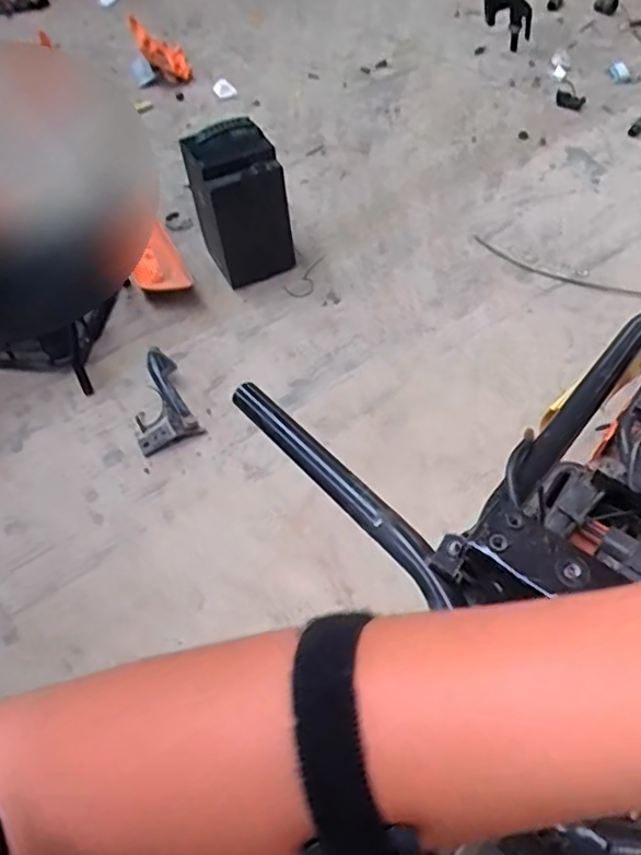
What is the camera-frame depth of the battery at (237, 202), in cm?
136.6
